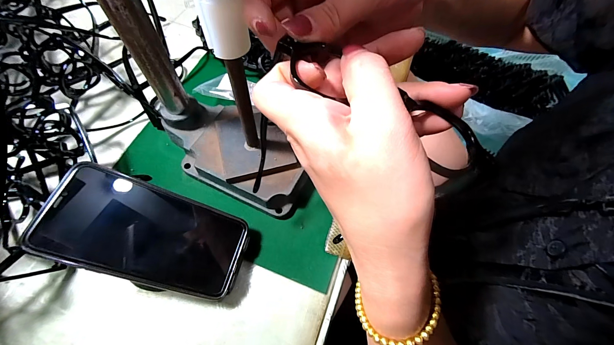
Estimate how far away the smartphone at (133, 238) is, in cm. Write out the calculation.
Edge pixels: (42, 205), (241, 263)
True span across the line of sight: about 18.4 cm
Span in pixels = sqrt((241 - 42)^2 + (263 - 205)^2) = 207 px
Focal length: about 260 px
Distance = focal length * true span / span in pixels = 260 * 18.4 / 207 = 23.1 cm
